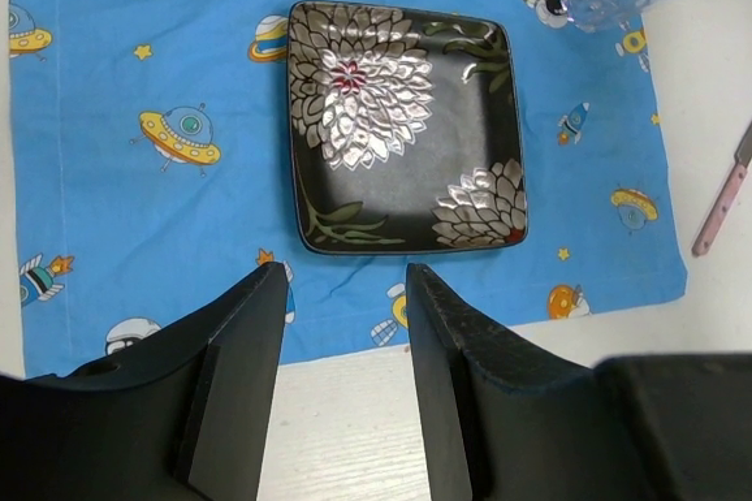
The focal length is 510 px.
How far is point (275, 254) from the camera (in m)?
0.367
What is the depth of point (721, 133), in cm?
53.0
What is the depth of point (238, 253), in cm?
36.0
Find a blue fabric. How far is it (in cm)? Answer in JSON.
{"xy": [112, 52], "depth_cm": 35.1}
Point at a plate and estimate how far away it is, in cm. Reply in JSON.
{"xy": [406, 134], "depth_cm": 40.7}
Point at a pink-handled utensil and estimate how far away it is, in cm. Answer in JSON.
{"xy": [739, 176], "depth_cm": 52.8}
